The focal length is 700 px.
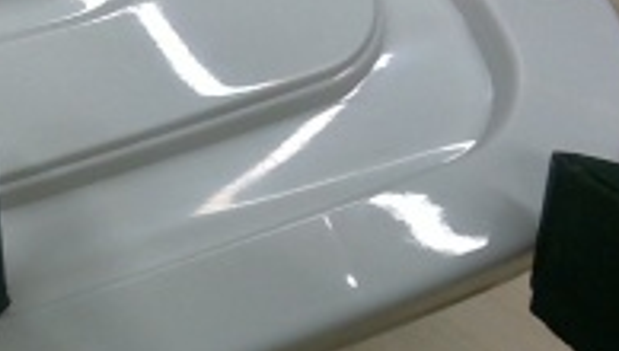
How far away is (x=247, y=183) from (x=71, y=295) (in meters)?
0.030

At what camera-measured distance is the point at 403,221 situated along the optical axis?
3.92 inches

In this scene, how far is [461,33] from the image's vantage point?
0.125m

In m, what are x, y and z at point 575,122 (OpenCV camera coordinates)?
(0.039, -0.008, 0.109)

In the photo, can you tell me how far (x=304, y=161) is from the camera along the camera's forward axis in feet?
0.349

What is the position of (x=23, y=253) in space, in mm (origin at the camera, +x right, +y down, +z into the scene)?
(-40, 11, 94)

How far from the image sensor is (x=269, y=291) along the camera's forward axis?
0.306 feet

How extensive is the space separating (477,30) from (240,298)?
64mm

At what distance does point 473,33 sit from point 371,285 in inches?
2.06

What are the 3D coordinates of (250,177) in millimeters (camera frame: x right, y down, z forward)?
(-9, 0, 104)

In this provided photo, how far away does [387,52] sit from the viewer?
12.1 cm

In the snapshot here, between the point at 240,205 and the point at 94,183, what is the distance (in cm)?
2.3

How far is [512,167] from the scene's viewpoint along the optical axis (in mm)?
105

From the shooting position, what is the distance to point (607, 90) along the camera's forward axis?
0.369ft

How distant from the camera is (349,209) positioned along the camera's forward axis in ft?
0.327

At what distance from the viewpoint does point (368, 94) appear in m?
0.115

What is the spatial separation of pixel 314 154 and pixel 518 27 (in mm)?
41
